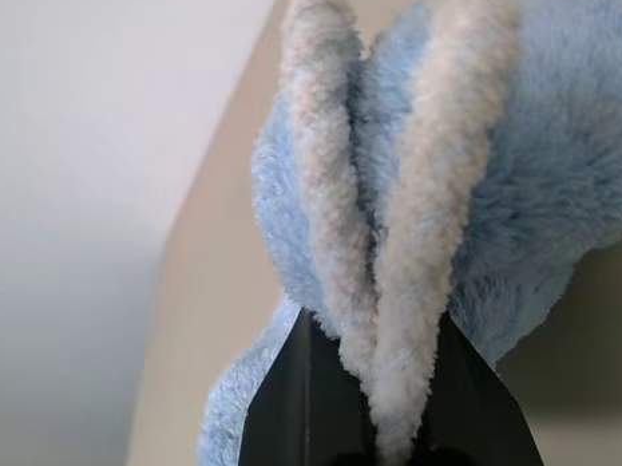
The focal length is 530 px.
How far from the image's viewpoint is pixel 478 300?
0.278 ft

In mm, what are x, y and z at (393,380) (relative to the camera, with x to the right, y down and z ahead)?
(9, 17, 59)

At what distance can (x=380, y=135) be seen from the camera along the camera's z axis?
6.2 cm

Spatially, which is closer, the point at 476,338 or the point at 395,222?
the point at 395,222

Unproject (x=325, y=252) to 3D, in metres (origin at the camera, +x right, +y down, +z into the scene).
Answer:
(0.002, 0.002, 0.062)

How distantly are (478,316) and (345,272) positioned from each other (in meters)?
0.034

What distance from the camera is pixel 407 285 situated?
0.189 feet

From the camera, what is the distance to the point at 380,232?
61 mm

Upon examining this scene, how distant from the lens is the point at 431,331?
59mm

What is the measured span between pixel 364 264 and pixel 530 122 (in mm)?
35

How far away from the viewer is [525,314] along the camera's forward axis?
0.297 feet

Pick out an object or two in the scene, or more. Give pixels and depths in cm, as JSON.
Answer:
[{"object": "towel", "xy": [530, 142], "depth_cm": 7.7}]

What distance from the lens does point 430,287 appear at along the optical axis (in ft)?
0.190

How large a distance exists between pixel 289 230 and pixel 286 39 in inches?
0.96

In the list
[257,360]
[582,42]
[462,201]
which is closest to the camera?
[462,201]

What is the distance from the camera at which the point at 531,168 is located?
7.7 centimetres
